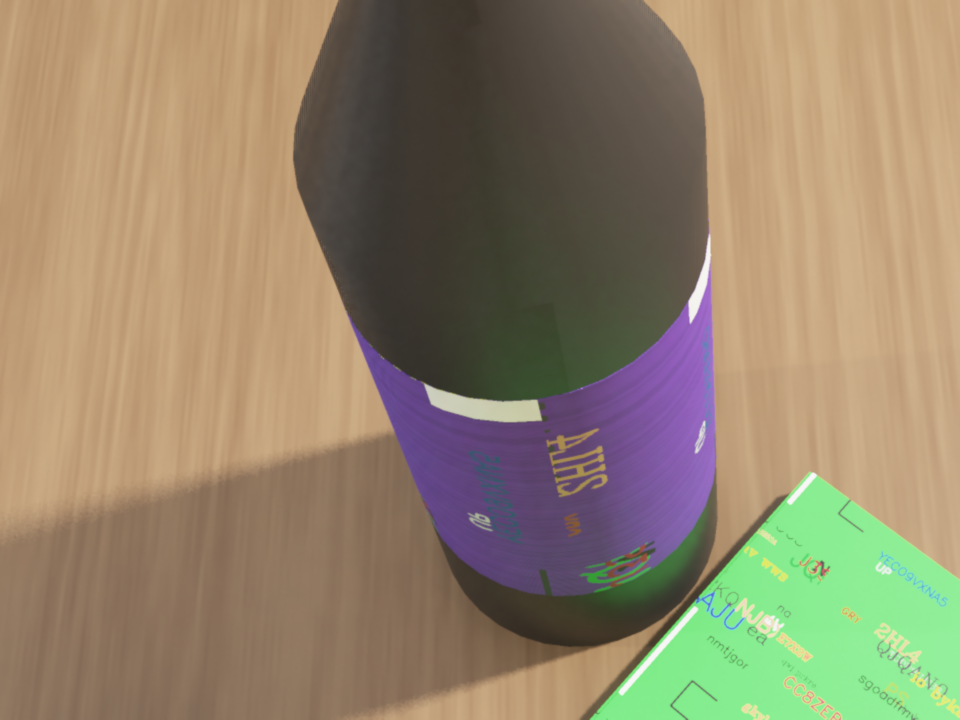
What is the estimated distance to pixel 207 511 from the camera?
1.671 feet

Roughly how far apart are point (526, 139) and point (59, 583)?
266 mm

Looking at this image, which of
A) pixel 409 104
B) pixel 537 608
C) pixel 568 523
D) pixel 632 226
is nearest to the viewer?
pixel 409 104

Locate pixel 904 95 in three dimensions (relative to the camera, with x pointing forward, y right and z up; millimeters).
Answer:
(543, 127, 79)

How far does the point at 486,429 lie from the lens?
35.9 cm

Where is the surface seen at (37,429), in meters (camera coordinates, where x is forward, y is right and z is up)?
(0.528, -0.129, -0.020)

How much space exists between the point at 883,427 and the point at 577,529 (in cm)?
12.8

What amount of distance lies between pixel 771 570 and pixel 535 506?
102 mm

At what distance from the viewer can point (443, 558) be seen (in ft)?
1.620

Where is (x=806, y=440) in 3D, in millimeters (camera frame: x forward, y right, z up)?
(496, 90, -22)

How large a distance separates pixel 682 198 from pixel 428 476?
11.3cm

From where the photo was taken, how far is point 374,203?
308 mm

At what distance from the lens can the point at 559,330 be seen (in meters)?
0.322

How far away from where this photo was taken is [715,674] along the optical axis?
457 millimetres

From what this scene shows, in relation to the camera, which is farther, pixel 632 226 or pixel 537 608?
pixel 537 608

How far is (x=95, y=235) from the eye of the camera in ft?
1.827

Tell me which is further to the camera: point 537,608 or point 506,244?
point 537,608

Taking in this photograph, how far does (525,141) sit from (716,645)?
20.7 centimetres

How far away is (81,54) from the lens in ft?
1.936

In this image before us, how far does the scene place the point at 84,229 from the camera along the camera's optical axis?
55.9 centimetres

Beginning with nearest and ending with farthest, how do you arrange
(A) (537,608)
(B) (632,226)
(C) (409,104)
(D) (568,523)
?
(C) (409,104)
(B) (632,226)
(D) (568,523)
(A) (537,608)

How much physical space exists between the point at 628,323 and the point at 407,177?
56mm

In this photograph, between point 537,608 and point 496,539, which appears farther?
point 537,608
